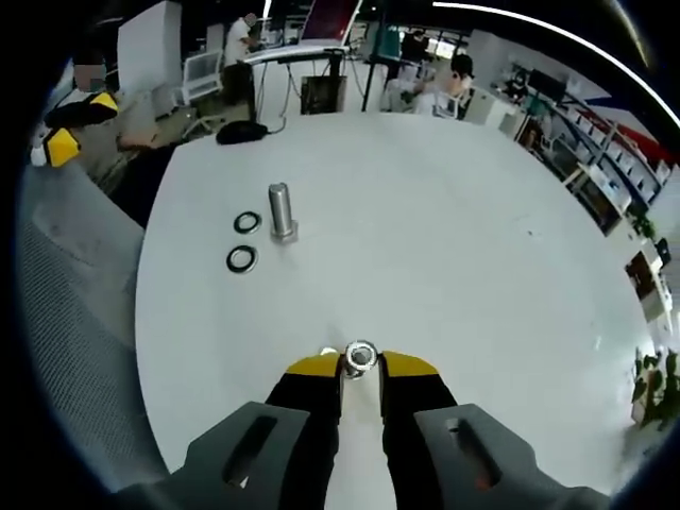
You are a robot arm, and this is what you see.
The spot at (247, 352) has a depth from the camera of 16.2 cm.
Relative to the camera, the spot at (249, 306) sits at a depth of 18.6 cm.
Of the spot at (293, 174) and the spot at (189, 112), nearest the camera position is the spot at (293, 174).
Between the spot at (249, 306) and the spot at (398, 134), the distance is 45.4 cm.
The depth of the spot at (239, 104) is 216.5 cm.
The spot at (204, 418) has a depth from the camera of 11.7 cm.
